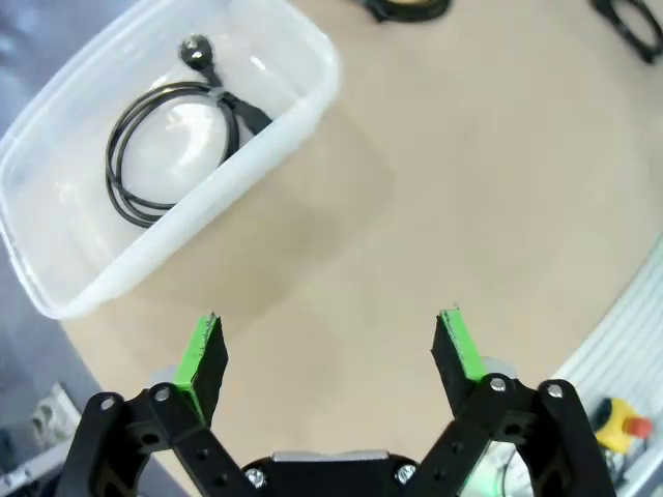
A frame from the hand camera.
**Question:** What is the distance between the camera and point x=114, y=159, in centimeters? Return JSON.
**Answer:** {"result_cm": 36.0}

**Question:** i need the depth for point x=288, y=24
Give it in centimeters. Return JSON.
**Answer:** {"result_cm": 27.9}

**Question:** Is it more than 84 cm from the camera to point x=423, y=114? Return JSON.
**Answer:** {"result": false}

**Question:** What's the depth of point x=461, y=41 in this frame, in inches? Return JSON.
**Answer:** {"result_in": 15.4}

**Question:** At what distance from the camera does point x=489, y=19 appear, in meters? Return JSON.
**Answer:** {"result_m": 0.393}

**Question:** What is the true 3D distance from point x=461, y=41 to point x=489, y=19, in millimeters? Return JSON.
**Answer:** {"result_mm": 67}

